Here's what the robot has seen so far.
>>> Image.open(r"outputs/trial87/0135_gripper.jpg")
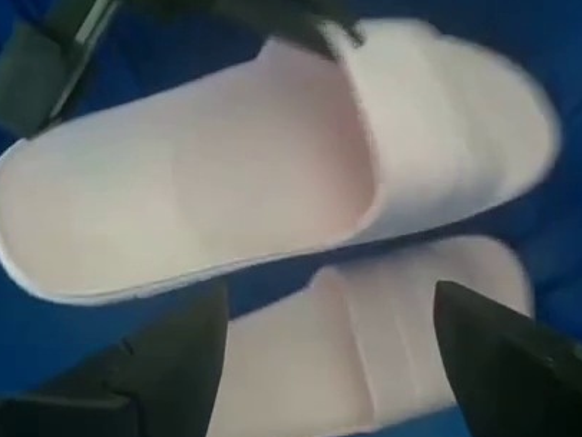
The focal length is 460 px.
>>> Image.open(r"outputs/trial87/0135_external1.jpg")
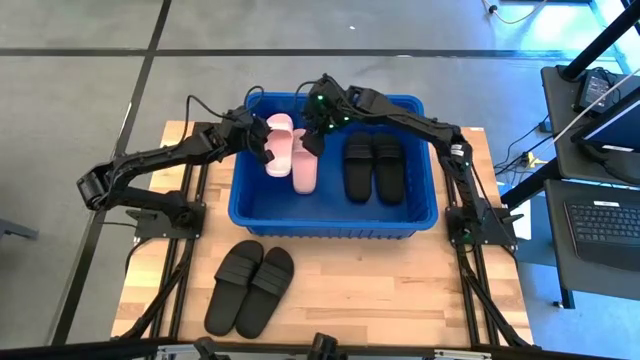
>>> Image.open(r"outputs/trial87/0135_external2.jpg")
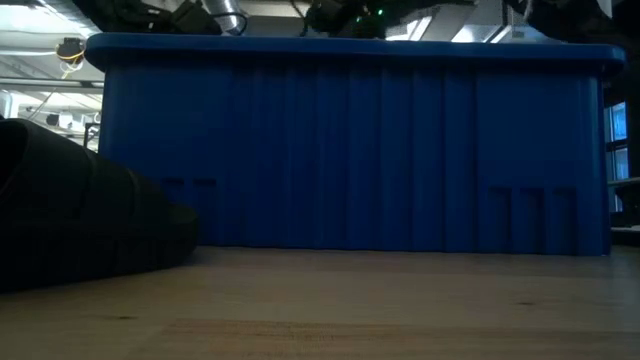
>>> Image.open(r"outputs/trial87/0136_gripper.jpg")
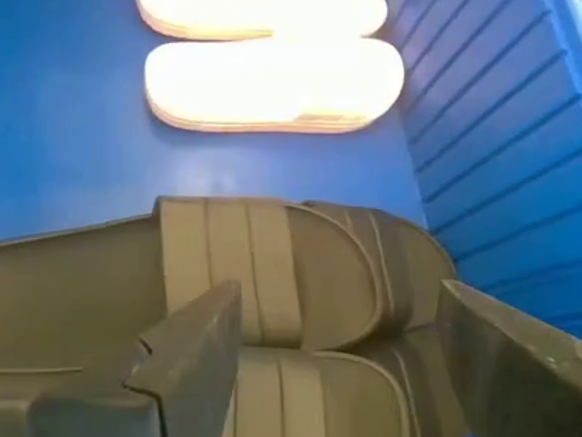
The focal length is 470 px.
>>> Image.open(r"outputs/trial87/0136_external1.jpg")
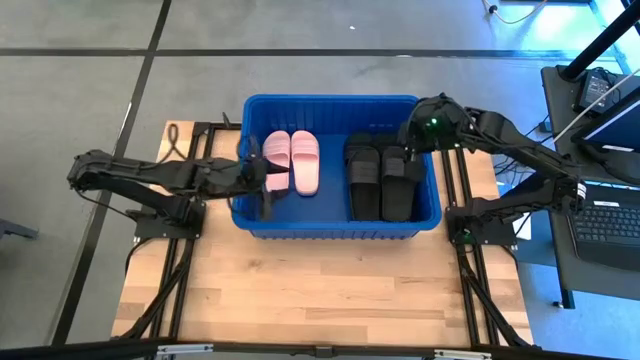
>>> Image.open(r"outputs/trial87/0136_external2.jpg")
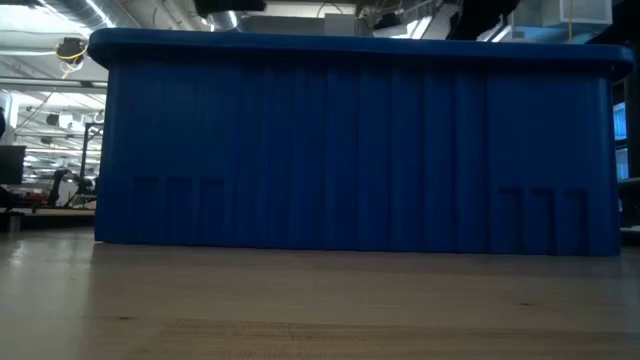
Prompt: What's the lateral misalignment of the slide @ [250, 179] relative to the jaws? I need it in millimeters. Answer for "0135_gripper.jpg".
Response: 28mm left

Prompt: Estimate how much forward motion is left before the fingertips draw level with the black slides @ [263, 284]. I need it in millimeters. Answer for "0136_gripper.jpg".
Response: 157mm

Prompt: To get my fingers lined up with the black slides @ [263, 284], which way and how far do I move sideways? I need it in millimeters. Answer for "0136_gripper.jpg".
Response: 27mm left

